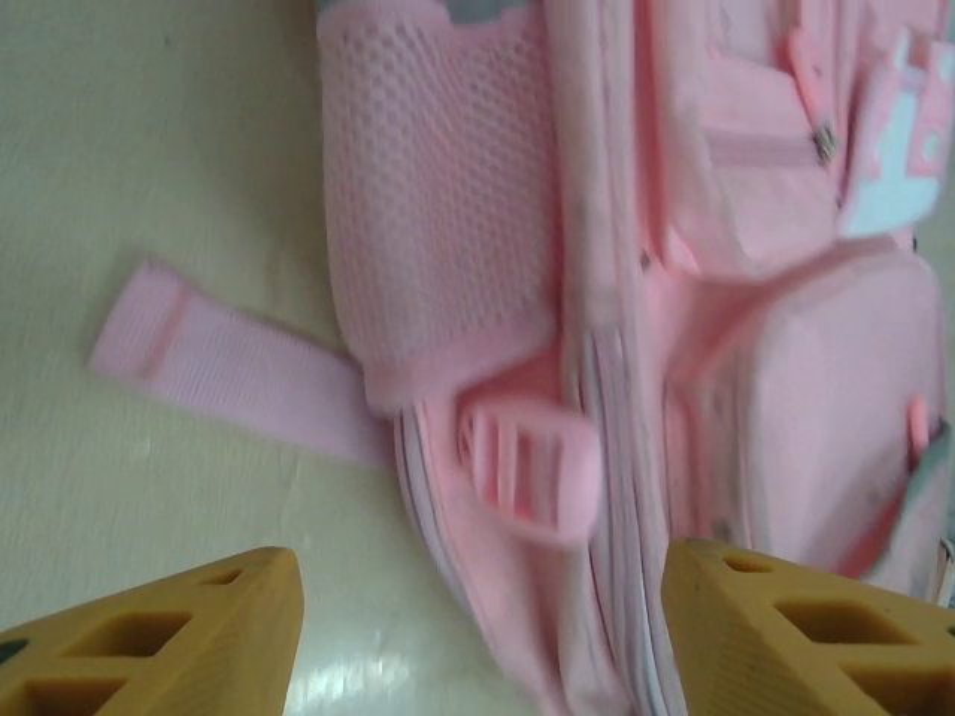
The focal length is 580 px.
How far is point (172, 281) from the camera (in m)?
0.132
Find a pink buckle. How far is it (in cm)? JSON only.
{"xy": [530, 463], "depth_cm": 13.4}
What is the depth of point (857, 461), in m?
0.220
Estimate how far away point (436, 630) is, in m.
0.186
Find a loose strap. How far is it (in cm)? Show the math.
Position in the image: (224, 366)
Edges: (233, 423), (275, 326)
Apparent span = √((275 − 233)² + (423 − 326)²) = 106 px
Real span ≈ 2.6 cm
Distance from the camera = focal length × real span / apparent span = 580 × 2.6 / 106 = 14.2 cm
